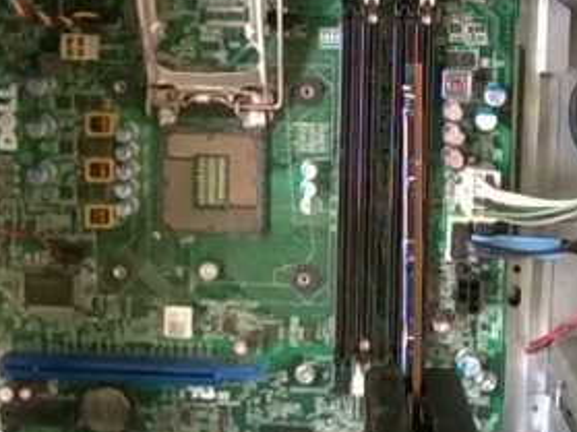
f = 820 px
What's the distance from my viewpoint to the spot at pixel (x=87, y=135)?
12.8 inches.

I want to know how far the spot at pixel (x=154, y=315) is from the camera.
13.5 inches.

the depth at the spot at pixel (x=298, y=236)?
12.9 inches.

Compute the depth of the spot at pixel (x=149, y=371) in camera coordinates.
13.5 inches.

